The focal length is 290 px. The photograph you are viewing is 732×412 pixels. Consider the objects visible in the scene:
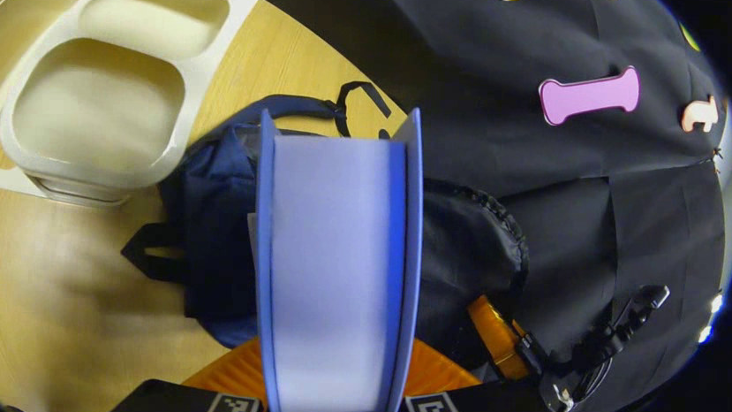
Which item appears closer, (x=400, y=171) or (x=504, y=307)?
(x=400, y=171)

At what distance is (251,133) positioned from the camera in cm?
26.3

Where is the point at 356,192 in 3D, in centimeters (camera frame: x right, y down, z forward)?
(-0.3, -0.4, 7.6)

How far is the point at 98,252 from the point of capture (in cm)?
16.2

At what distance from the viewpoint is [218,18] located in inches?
4.91

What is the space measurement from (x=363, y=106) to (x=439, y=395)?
565mm

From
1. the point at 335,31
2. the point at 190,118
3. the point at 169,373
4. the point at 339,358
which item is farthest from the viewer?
the point at 335,31

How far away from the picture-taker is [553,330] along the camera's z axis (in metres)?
0.675

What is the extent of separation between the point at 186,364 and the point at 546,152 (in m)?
0.938

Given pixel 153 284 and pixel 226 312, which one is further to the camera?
pixel 226 312

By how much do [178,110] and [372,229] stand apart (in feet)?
0.437

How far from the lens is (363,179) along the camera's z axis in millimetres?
76

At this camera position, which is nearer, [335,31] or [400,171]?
[400,171]

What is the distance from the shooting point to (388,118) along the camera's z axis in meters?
0.632

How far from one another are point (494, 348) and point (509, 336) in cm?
2.0

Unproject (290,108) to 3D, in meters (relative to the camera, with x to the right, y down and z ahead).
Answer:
(-0.102, -0.154, 0.355)

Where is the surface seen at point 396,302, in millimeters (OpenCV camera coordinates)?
(9, 32, 76)

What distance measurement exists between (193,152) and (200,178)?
33 mm

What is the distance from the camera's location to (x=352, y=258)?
74 millimetres

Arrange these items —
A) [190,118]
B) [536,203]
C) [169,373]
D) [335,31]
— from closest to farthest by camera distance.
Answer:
[190,118] < [169,373] < [335,31] < [536,203]

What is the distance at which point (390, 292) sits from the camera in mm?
76

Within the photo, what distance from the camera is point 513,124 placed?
2.038ft

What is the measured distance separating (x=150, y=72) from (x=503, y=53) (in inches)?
21.13
